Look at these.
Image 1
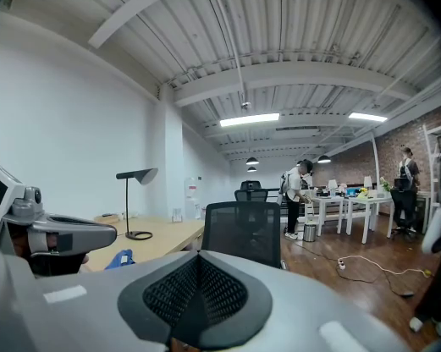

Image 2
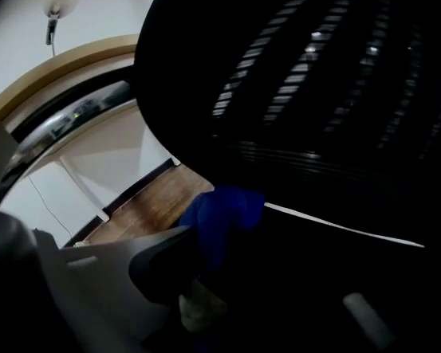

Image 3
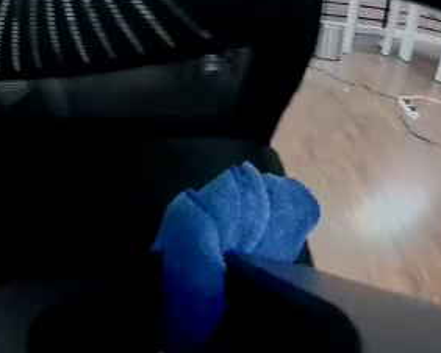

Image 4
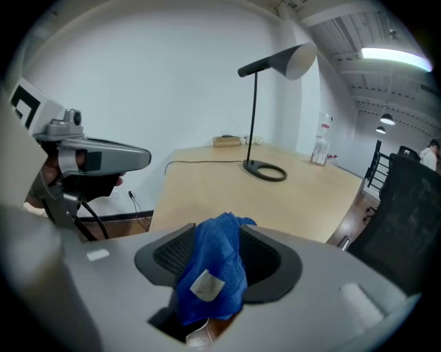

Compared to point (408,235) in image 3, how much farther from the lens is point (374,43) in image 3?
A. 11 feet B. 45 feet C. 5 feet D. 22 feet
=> C
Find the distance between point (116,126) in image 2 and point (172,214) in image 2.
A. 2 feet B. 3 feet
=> B
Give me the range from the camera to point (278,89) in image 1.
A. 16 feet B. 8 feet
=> B
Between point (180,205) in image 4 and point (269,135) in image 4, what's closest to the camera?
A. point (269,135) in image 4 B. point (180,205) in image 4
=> B
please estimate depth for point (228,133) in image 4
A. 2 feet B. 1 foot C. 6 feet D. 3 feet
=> D
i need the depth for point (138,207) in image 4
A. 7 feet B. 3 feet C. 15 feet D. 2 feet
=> B
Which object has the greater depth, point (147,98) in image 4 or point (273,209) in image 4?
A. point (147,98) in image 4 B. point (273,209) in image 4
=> A
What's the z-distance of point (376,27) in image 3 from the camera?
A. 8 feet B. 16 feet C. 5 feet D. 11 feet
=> A
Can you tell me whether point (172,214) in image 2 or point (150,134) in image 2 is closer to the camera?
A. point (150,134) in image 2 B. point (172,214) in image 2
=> B
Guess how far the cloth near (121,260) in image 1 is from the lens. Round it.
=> 1 foot
